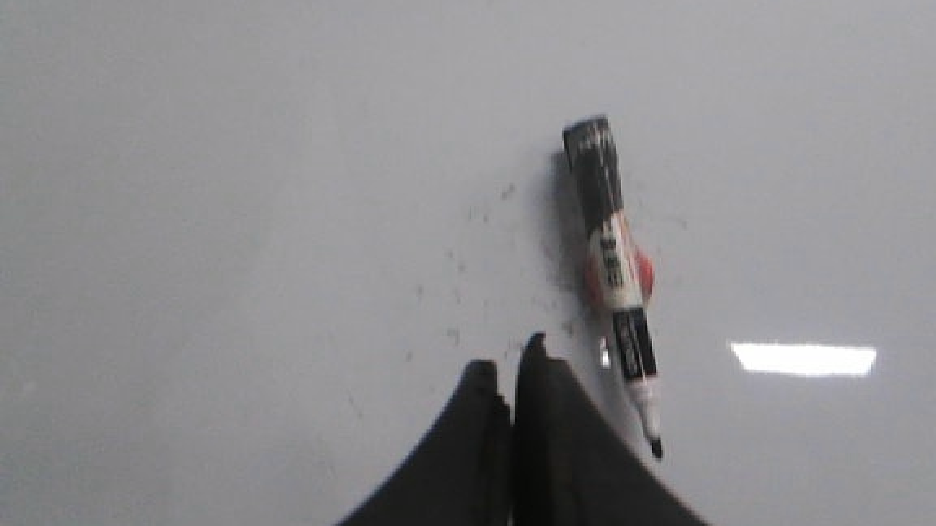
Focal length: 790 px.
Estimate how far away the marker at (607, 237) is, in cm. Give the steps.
Actual span ≈ 12.1 cm
Opposite edges: (574, 125), (658, 405)
Span in the image = √((658 - 574)² + (405 - 125)²) = 292 px
Depth = focal length × actual span / span in the image = 790 × 12.1 / 292 = 32.7 cm
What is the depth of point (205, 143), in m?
0.37
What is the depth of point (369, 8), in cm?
37.7
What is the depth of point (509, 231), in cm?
35.7
